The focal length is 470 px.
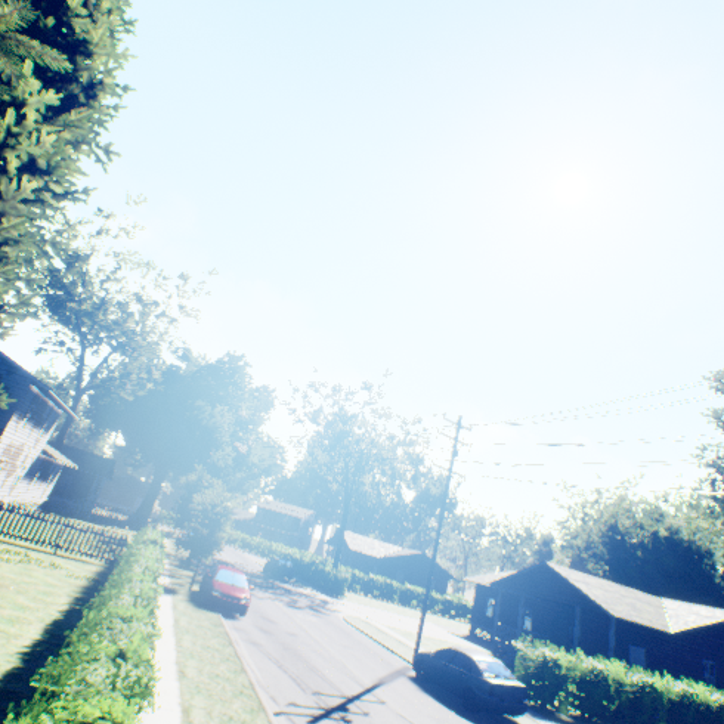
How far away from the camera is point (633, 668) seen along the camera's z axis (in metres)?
21.9

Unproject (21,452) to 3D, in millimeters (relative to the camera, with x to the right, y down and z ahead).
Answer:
(-23230, 6195, 31904)

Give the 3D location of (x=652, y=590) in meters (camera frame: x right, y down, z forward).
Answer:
(35.89, 28.30, 59.27)

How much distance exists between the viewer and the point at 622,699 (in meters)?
21.6

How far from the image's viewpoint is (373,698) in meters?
14.4

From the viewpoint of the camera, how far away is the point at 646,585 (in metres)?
57.4

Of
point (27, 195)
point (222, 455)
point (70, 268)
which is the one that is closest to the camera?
point (27, 195)

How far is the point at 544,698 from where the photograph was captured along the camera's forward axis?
19516mm

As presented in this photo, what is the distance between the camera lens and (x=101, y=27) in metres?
13.3

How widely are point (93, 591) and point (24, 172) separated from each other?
1470 centimetres

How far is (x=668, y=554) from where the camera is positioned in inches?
2192

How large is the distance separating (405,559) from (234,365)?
39.5 m

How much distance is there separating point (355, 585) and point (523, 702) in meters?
42.2

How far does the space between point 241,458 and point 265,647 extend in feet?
200

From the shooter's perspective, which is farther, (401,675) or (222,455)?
(222,455)

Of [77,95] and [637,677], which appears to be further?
[637,677]

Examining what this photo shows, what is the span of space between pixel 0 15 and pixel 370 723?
15.3m

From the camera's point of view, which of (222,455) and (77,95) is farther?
(222,455)

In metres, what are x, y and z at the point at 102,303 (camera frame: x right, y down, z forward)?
(-25.89, -5.80, 46.70)

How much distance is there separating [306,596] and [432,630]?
1070 centimetres

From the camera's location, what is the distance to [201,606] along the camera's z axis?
66.1 ft

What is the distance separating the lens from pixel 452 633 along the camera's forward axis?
40532mm

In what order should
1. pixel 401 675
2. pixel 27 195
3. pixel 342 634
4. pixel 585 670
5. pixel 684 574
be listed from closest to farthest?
pixel 27 195
pixel 401 675
pixel 585 670
pixel 342 634
pixel 684 574
